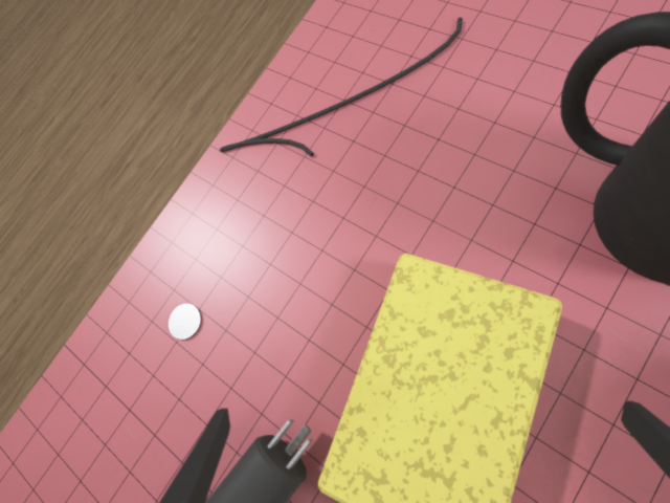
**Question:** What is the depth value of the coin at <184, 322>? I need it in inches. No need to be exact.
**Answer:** 10

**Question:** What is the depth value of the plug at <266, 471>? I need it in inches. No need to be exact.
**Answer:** 7

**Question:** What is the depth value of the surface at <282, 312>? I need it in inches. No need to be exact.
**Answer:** 9

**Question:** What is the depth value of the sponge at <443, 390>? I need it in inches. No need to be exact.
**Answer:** 7

